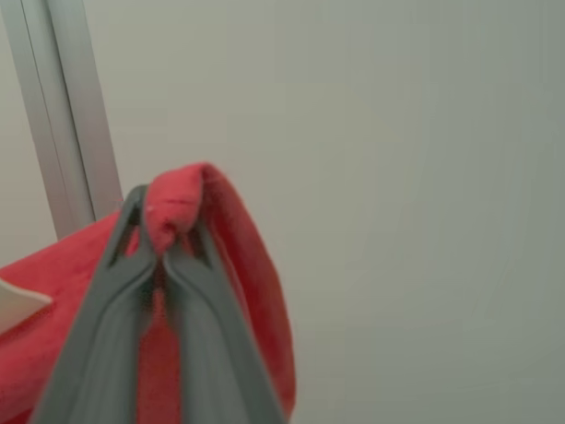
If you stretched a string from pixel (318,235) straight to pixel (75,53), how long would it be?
I get 0.243 m.
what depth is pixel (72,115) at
Its depth is about 0.334 m.
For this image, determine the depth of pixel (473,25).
Estimated at 0.349 m.
